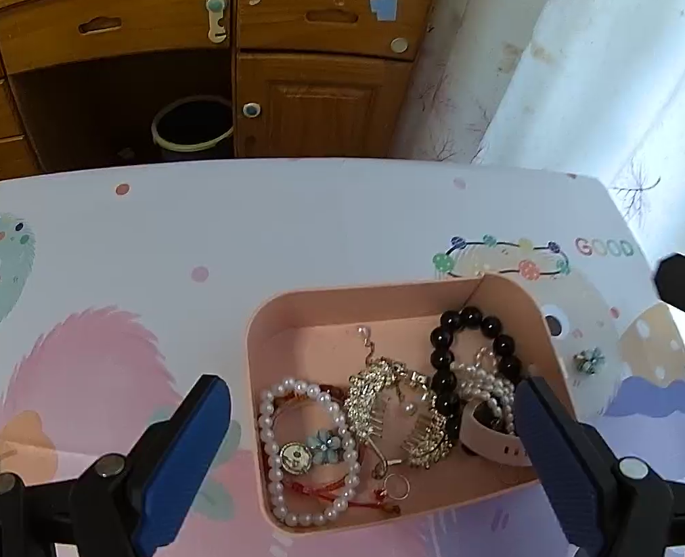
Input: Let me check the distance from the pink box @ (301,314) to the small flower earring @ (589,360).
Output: 215 mm or so.
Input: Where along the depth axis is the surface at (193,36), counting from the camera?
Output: I'd say 603 mm.
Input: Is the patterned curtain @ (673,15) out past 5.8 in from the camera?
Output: yes
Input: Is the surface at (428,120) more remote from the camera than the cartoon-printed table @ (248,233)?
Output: yes
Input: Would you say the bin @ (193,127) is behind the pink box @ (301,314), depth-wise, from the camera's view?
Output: yes
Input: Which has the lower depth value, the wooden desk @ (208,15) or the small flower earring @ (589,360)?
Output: The small flower earring is closer.
